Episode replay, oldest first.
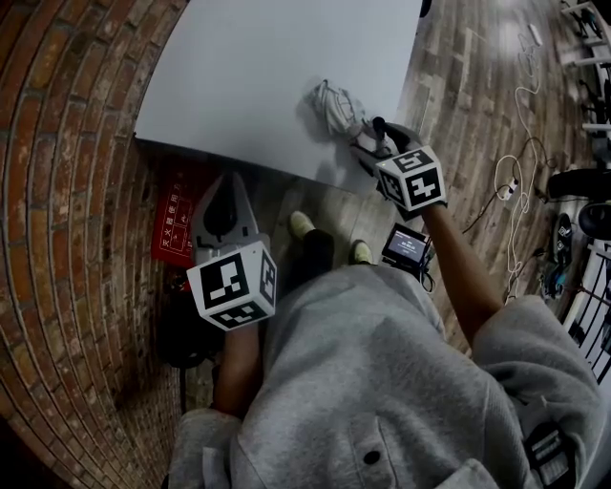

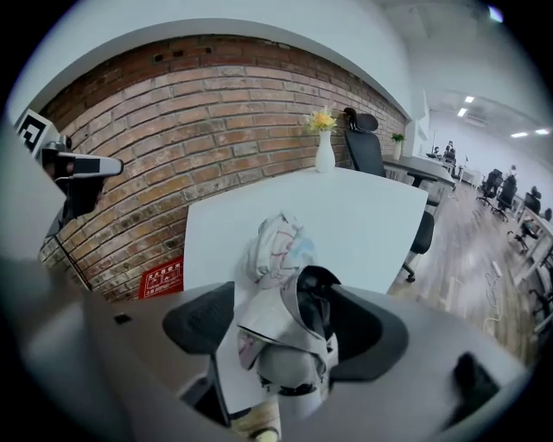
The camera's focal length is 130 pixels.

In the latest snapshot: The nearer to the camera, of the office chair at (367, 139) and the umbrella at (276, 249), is the umbrella.
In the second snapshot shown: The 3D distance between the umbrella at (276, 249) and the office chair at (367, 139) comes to 1062 millimeters.
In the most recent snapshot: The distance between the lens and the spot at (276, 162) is 617 millimeters.
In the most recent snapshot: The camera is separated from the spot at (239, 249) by 237 millimeters.
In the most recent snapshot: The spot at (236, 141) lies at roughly 479 millimeters from the camera.
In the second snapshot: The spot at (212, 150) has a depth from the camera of 448 millimeters.
